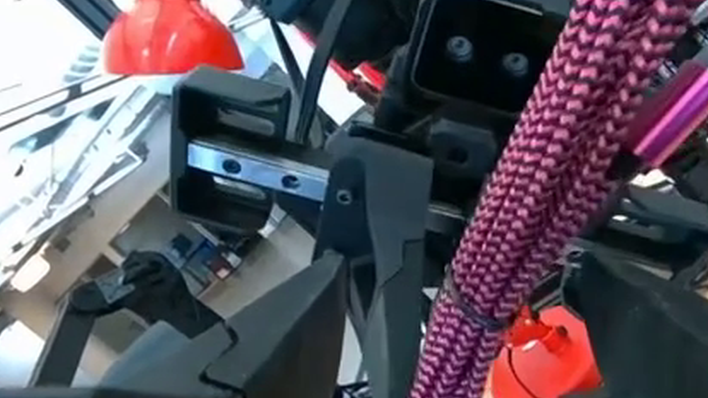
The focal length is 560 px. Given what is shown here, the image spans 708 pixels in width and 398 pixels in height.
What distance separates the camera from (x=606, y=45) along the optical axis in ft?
0.258

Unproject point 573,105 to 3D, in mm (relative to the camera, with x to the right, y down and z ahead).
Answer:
(34, -15, 83)

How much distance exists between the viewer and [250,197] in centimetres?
21.2

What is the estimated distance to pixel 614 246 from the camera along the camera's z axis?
0.609 feet

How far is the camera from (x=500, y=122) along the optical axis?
0.186m

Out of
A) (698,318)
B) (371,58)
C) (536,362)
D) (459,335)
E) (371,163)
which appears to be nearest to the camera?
(698,318)

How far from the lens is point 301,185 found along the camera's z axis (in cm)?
19.1

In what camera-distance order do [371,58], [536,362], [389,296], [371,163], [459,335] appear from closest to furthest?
[459,335], [389,296], [371,163], [371,58], [536,362]

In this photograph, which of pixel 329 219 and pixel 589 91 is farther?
pixel 329 219

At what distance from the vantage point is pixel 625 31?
0.078m

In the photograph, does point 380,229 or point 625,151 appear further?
point 380,229

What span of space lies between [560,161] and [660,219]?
0.116 meters

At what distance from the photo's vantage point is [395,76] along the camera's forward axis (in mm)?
193

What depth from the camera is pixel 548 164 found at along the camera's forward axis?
0.089 meters

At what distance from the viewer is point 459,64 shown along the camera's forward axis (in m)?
0.179

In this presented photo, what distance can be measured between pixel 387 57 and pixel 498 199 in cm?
15.1

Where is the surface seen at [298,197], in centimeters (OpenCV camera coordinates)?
(-1.9, -0.1, 20.0)

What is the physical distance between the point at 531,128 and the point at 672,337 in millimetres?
42

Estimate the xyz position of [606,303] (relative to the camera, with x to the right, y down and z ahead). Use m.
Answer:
(0.042, 0.018, 0.090)

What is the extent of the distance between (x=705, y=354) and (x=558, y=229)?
3.4 centimetres

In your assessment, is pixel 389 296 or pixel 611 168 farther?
pixel 389 296

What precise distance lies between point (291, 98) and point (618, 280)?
14.4 cm

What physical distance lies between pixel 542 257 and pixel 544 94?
1.15 inches
